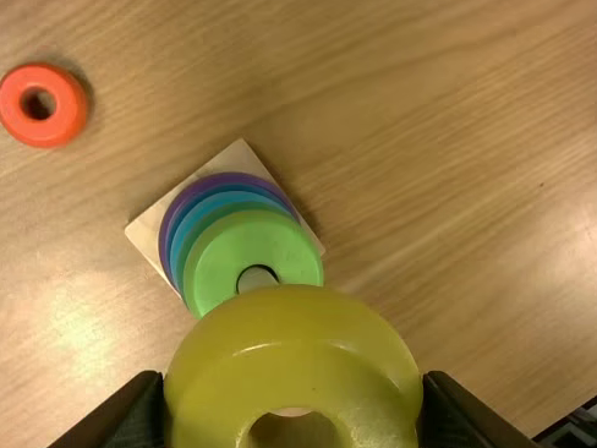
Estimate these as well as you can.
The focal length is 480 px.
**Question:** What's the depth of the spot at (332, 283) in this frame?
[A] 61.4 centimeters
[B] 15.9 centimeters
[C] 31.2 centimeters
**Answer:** C

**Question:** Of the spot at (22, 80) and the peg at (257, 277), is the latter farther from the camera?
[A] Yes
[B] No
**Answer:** B

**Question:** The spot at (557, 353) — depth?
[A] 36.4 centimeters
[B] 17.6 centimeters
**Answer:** A

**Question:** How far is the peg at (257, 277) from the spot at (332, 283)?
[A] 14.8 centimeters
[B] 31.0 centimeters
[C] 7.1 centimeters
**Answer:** A

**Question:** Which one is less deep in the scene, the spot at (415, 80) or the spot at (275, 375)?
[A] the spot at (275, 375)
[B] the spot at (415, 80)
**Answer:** A

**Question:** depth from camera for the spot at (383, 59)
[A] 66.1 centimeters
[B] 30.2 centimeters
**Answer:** B

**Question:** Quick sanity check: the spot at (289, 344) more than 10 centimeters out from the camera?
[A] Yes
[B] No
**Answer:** B

